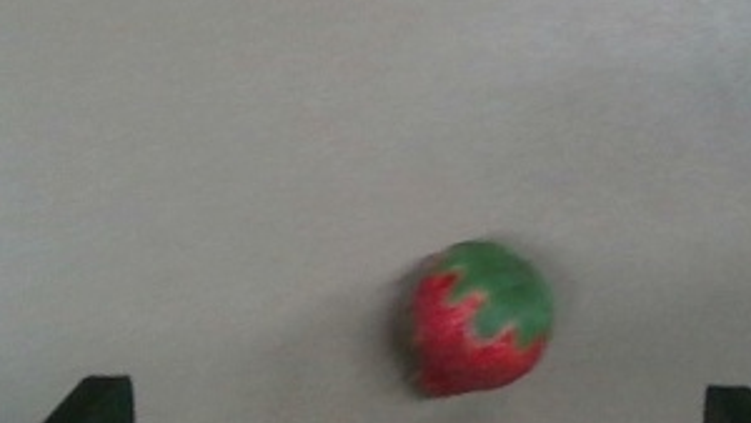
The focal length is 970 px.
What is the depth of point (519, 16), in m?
0.240
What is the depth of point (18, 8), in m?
0.222
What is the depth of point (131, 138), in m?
0.222
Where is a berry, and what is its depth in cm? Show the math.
Pixel: (481, 316)
Endpoints: (462, 243), (486, 389)
Size in the image = sqrt((486 - 462)**2 + (389 - 243)**2) = 148 px
Real size ~ 3.1 cm
Depth = focal length * real size / size in the image = 970 * 3.1 / 148 = 20.3 cm
